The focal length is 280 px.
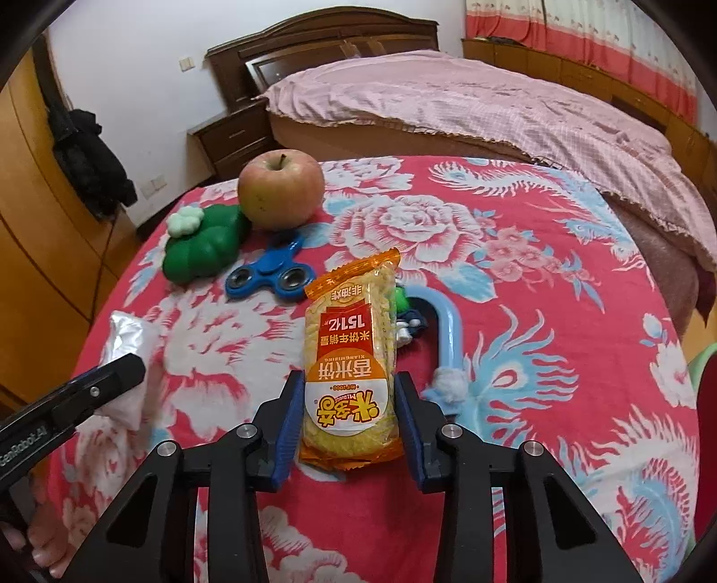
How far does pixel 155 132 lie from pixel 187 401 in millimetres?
1835

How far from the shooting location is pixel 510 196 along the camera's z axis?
210 mm

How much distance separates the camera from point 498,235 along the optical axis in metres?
0.182

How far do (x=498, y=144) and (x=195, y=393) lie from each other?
0.692m

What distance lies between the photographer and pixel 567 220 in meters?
0.182

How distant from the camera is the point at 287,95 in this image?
1.090 metres

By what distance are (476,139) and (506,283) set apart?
0.560 metres

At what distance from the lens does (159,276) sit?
0.762ft

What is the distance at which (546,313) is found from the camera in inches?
5.42

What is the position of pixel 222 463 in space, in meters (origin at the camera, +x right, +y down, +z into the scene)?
(-0.035, 0.043, 0.061)

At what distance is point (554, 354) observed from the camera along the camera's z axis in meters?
0.122

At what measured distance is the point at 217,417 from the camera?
13.7 centimetres

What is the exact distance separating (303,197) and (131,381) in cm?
16.7

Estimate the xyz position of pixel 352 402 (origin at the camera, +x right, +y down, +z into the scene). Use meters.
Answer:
(0.000, 0.037, 0.104)

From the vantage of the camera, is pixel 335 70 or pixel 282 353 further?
pixel 335 70

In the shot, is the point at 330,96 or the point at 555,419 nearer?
the point at 555,419

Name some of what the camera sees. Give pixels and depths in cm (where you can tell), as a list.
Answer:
- blue curved toy (444, 331): 12.6 cm
- orange snack packet (352, 372): 10.9 cm
- bed (493, 102)
- green-rimmed bin (704, 381)
